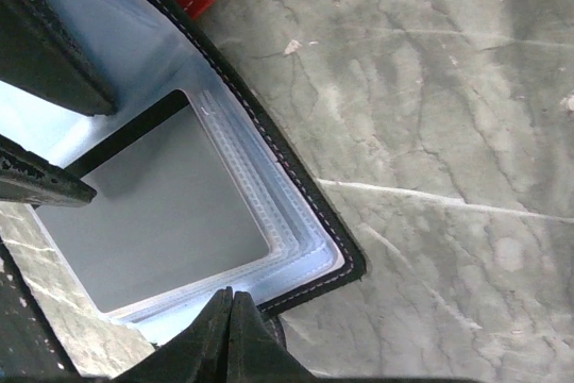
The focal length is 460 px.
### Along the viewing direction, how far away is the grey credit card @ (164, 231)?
15.1 cm

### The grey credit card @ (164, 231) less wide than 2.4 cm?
no

